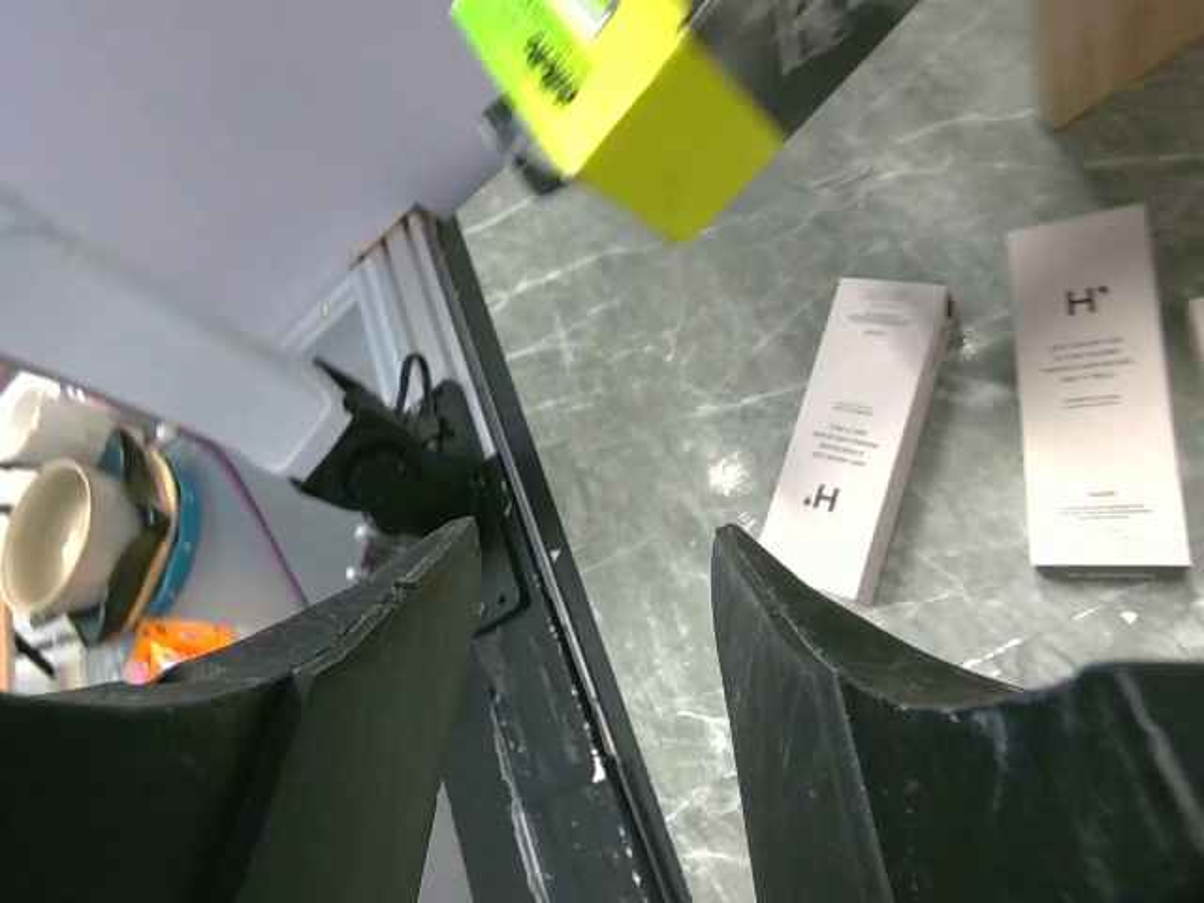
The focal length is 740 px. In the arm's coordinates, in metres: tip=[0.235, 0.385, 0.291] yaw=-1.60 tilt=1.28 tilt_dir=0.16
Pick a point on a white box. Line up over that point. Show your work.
White box: pixel (830, 525)
Where the gripper would land: (904, 647)
Offset right in the image ≈ -0.022 m
Offset up in the image ≈ 0.057 m
Image right, in the arm's axes = (cos(yaw), sin(yaw)) = (cos(-1.60), sin(-1.60)) = (-0.029, -1.000)
Image up, in the arm's axes = (-sin(yaw), cos(yaw)) = (1.000, -0.029)
Move = offset right × image right + offset up × image up = -0.022 × (-0.029, -1.000) + 0.057 × (1.000, -0.029) = (0.058, 0.020) m
Goal = tip + move = (0.235, 0.385) + (0.058, 0.020) = (0.293, 0.405) m
Length of the move = √(0.058² + 0.020²) = 0.061 m
Lined up before moving (within 0.02 m)? 0.061 ≥ 0.02, so no
